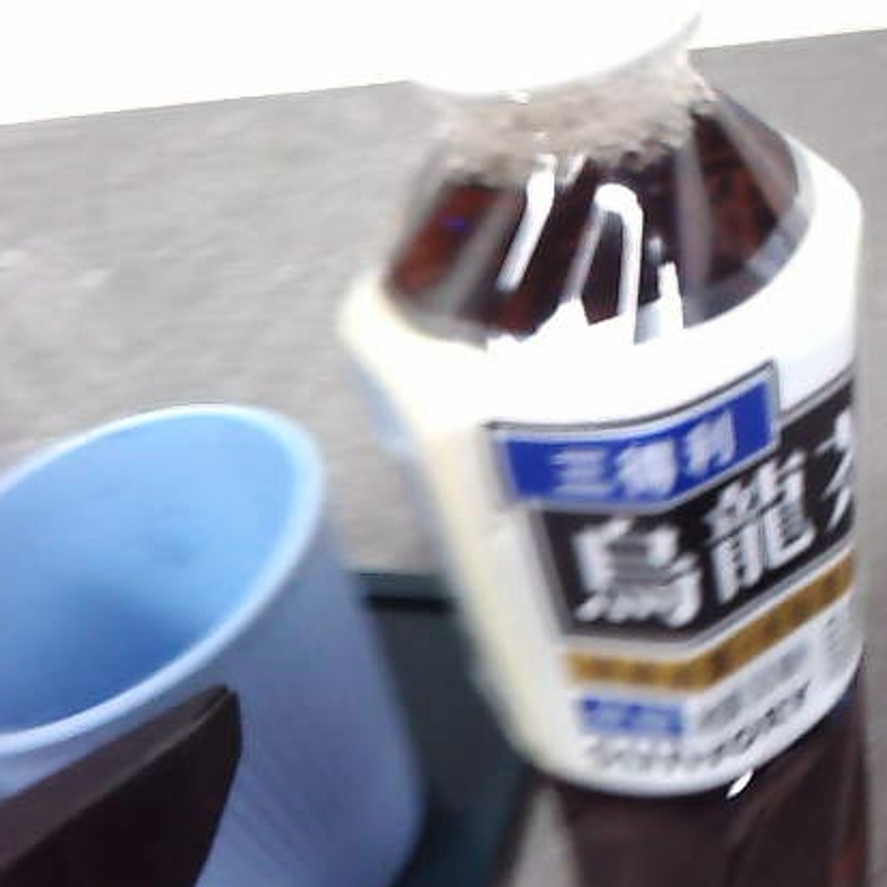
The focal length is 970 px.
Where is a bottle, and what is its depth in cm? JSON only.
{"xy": [598, 338], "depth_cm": 9.3}
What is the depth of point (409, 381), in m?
0.10
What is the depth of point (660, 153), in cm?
9.5
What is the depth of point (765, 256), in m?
0.10
